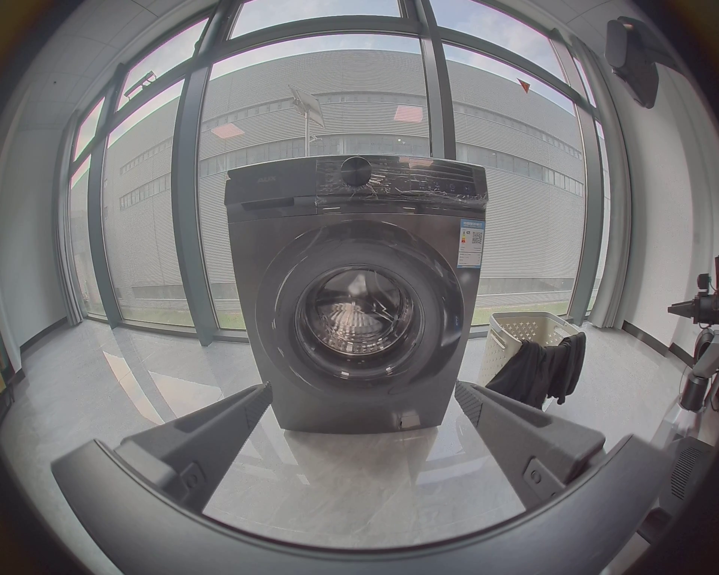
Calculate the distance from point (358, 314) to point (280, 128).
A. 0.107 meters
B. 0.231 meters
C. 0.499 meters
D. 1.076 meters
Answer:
D
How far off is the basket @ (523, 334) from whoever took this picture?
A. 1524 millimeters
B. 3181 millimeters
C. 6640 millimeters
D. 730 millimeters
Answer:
D
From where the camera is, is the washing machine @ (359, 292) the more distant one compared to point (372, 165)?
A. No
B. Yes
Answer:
B
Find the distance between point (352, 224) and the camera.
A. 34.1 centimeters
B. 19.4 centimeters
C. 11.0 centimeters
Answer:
A
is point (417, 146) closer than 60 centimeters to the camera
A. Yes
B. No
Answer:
B
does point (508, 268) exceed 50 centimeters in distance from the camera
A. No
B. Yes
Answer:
B
